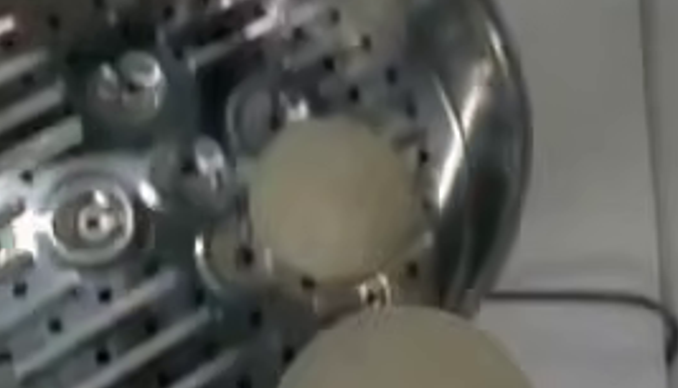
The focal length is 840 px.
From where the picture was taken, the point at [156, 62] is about 431 millimeters away.
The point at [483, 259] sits 338 millimeters from the camera.
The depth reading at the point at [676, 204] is 612 millimeters.
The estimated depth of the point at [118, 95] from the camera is 420 millimeters.
